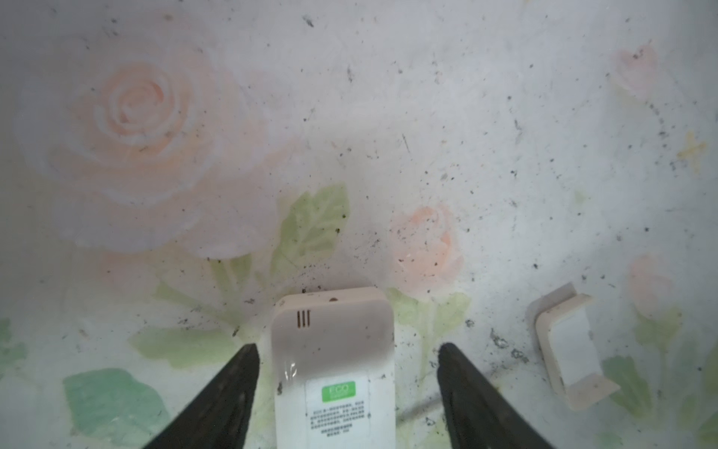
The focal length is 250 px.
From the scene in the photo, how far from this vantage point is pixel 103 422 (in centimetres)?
11.4

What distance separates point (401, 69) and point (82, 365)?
0.660 feet

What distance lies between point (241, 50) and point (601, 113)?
0.693ft

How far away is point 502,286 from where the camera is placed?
147 millimetres

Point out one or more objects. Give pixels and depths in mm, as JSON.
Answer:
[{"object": "remote", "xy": [330, 334], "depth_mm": 108}]

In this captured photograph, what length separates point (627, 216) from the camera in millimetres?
161

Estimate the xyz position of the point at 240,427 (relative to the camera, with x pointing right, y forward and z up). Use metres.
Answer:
(-0.036, 0.082, -0.064)

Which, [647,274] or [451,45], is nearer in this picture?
[451,45]

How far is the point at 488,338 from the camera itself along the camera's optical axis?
146 millimetres

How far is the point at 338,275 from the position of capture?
131 mm

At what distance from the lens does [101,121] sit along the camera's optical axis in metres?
0.112

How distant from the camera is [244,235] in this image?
0.402 ft

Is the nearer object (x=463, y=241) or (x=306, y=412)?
(x=306, y=412)

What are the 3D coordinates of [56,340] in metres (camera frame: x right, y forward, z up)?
(-0.129, 0.111, -0.051)

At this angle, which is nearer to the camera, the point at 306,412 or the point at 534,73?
the point at 306,412

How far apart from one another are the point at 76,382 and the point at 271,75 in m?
0.158

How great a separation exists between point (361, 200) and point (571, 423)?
0.187 metres

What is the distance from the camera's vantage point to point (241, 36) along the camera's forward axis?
121mm
